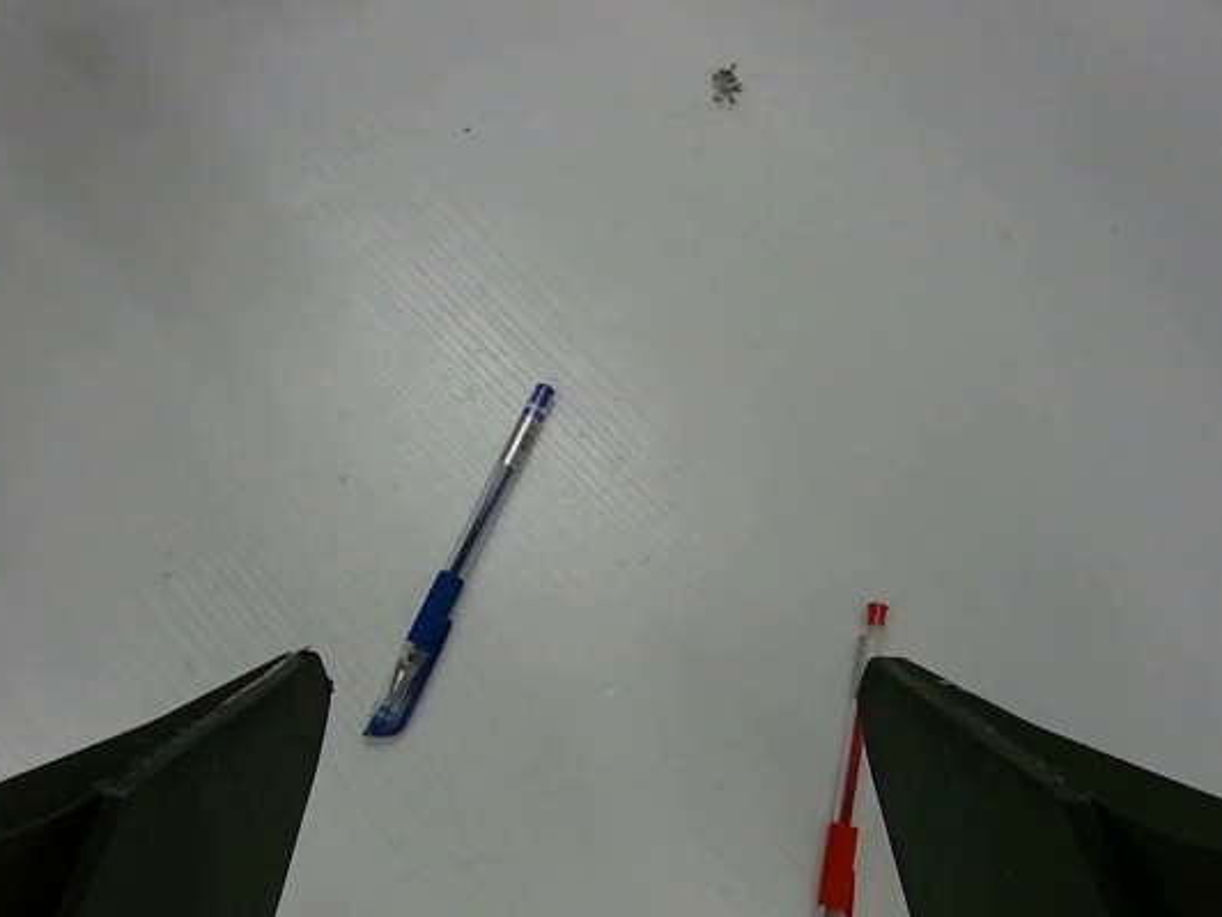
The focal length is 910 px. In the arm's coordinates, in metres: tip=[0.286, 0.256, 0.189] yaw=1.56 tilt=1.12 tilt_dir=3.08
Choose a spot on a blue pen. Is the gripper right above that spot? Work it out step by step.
Blue pen: pixel (423, 644)
Where the gripper would land: (547, 736)
Offset right in the image ≈ -0.044 m
Offset up in the image ≈ 0.033 m
Image right, in the arm's axes = (cos(yaw), sin(yaw)) = (cos(1.56), sin(1.56)) = (0.011, 1.000)
Image up, in the arm's axes = (-sin(yaw), cos(yaw)) = (-1.000, 0.011)
Move = offset right × image right + offset up × image up = -0.044 × (0.011, 1.000) + 0.033 × (-1.000, 0.011) = (-0.033, -0.044) m
Target = tip + move = (0.286, 0.256) + (-0.033, -0.044) = (0.253, 0.212) m
Distance to move = √((-0.033)² + (-0.044)²) = 0.055 m
Lined up (within 0.02 m)? 0.055 ≥ 0.02, so no
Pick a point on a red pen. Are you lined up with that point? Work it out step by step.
Red pen: pixel (837, 874)
Where the gripper would land: (547, 736)
Offset right in the image ≈ 0.103 m
Offset up in the image ≈ -0.048 m
Image right, in the arm's axes = (cos(yaw), sin(yaw)) = (cos(1.56), sin(1.56)) = (0.011, 1.000)
Image up, in the arm's axes = (-sin(yaw), cos(yaw)) = (-1.000, 0.011)
Move = offset right × image right + offset up × image up = 0.103 × (0.011, 1.000) + (-0.048) × (-1.000, 0.011) = (0.049, 0.102) m
Target = tip + move = (0.286, 0.256) + (0.049, 0.102) = (0.335, 0.358) m
Distance to move = √(0.049² + 0.102²) = 0.113 m
Lined up (within 0.02 m)? 0.113 ≥ 0.02, so no
